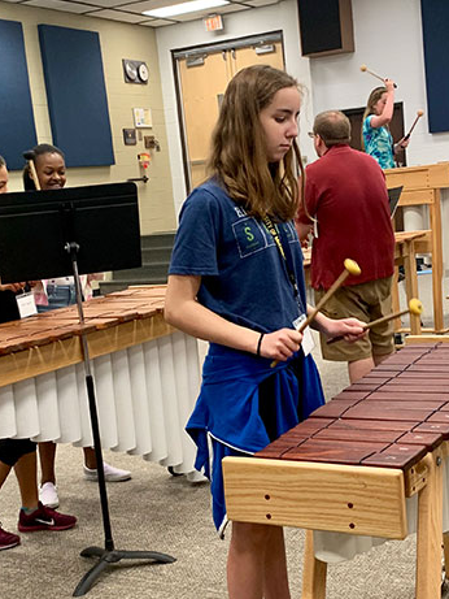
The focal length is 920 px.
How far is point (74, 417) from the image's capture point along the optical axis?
10.9 feet

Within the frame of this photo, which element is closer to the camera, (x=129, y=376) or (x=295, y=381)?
(x=295, y=381)

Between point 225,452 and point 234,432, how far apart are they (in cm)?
9

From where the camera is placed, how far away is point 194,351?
12.6 feet

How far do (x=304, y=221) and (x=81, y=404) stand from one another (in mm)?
1686

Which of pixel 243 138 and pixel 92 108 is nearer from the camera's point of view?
pixel 243 138

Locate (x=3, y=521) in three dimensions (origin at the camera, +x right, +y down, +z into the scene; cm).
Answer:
(-98, 99, 410)

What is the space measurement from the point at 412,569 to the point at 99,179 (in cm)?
839

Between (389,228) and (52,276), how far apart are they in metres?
1.88

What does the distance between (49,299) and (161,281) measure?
6220 millimetres

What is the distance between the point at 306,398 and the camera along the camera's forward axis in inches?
92.7

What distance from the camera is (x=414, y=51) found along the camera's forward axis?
34.1ft

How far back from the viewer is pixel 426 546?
1.75 m

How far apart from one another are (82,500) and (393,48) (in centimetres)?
773

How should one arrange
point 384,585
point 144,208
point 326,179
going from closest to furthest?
point 384,585 → point 326,179 → point 144,208

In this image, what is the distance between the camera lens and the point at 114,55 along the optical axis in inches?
439

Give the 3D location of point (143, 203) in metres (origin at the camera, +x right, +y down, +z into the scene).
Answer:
(-1.00, -1.18, 11.43)

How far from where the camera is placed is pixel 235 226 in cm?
221

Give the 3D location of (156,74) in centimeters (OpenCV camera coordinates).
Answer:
(-87, -287, 1185)

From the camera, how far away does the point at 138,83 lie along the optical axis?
11.5m

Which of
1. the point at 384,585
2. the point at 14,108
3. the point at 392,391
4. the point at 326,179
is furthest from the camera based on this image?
the point at 14,108

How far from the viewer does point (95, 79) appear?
35.1 ft

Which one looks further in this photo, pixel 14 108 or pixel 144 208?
pixel 144 208
